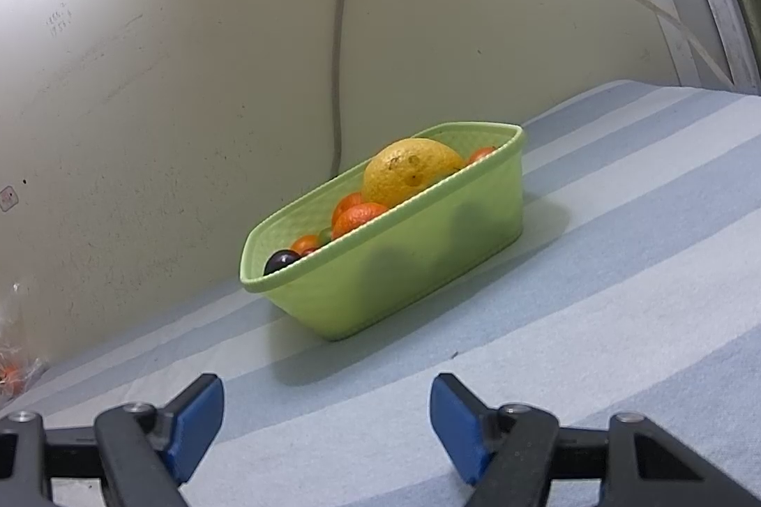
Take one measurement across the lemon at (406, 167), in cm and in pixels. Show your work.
Physical span ~ 5.7 cm
Edge pixels: (362, 193), (445, 145)
Span in pixels = sqrt((445 - 362)**2 + (193 - 145)**2) = 96 px
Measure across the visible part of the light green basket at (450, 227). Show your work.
Physical span ~ 14.9 cm
Edge pixels: (267, 297), (520, 160)
Span in pixels = sqrt((520 - 267)**2 + (297 - 160)**2) = 288 px
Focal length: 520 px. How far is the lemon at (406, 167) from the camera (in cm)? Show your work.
Depth = focal length * physical span / span in pixels = 520 * 5.7 / 96 = 30.9 cm
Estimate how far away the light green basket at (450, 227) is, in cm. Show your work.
Depth = focal length * physical span / span in pixels = 520 * 14.9 / 288 = 26.9 cm
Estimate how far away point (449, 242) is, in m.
0.263
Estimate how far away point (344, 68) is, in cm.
48.7
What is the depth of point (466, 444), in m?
0.098
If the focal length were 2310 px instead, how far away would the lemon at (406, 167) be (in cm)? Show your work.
Depth = focal length * physical span / span in pixels = 2310 * 5.7 / 96 = 137.2 cm
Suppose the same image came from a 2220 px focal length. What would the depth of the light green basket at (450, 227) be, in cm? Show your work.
Depth = focal length * physical span / span in pixels = 2220 * 14.9 / 288 = 114.9 cm
